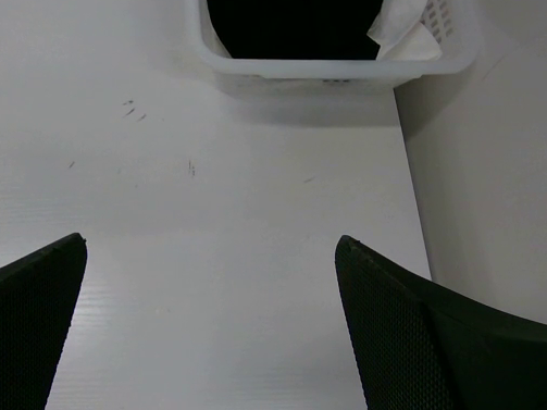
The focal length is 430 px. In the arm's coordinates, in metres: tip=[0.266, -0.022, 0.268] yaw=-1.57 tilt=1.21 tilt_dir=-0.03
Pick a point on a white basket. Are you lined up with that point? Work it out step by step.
White basket: pixel (449, 19)
Spot straight below the gripper: (198, 302)
Offset right in the picture ≈ 0.240 m
Offset up in the picture ≈ 0.269 m
Picture right, in the arm's axes = (cos(yaw), sin(yaw)) = (cos(-1.57), sin(-1.57)) = (0.001, -1.000)
Picture up, in the arm's axes = (-sin(yaw), cos(yaw)) = (1.000, 0.001)
Move = offset right × picture right + offset up × picture up = 0.240 × (0.001, -1.000) + 0.269 × (1.000, 0.001) = (0.269, -0.240) m
Target = tip + move = (0.266, -0.022) + (0.269, -0.240) = (0.535, -0.262) m
Length of the move = √(0.269² + (-0.240)²) = 0.361 m
Lined up (within 0.02 m)? 0.361 ≥ 0.02, so no
